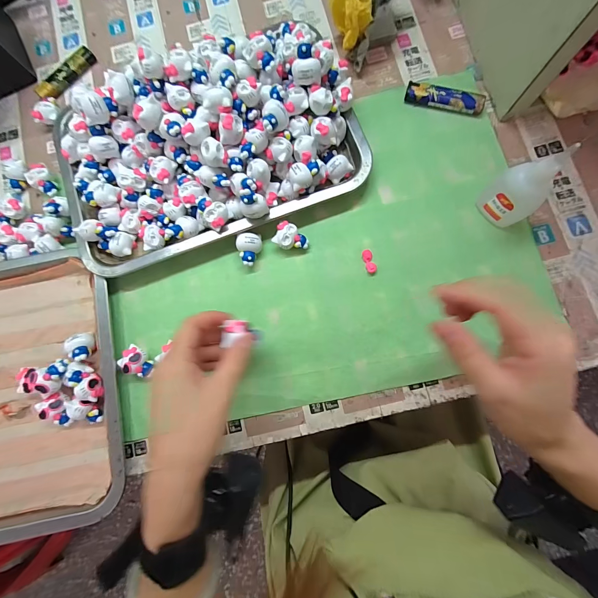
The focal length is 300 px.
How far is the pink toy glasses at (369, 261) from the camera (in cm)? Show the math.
Endpoints: (364, 249), (373, 274)
Real size ≈ 2.7 cm
Apparent size = √((373 − 364)² + (274 − 249)²) = 27 px
Distance = focal length × real size ÷ apparent size = 300 × 2.7 ÷ 27 = 30.0 cm
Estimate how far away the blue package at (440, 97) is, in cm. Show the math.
Endpoints: (405, 90), (484, 105)
Real size ≈ 8.5 cm
Apparent size = √((484 − 405)² + (105 − 90)²) = 80 px
Distance = focal length × real size ÷ apparent size = 300 × 8.5 ÷ 80 = 31.9 cm
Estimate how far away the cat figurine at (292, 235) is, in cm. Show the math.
Endpoints: (271, 239), (308, 240)
Real size ≈ 3.7 cm
Apparent size = √((308 − 271)² + (240 − 239)²) = 37 px
Distance = focal length × real size ÷ apparent size = 300 × 3.7 ÷ 37 = 30.0 cm
